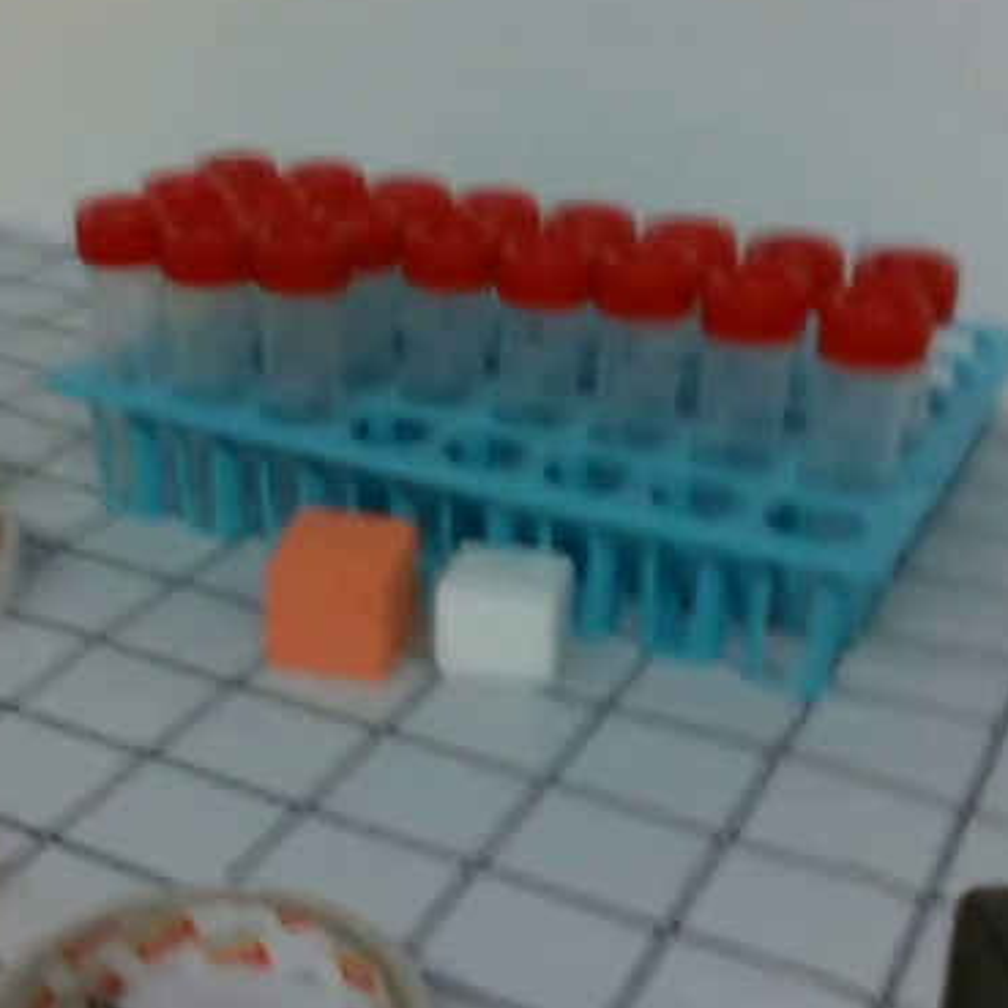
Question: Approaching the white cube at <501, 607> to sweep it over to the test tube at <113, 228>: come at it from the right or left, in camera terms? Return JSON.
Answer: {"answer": "right"}

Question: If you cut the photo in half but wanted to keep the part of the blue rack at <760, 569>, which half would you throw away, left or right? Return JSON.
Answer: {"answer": "left"}

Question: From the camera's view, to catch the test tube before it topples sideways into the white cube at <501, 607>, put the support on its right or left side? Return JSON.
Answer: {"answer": "right"}

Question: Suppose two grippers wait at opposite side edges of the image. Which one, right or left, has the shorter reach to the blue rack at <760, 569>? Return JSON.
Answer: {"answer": "right"}

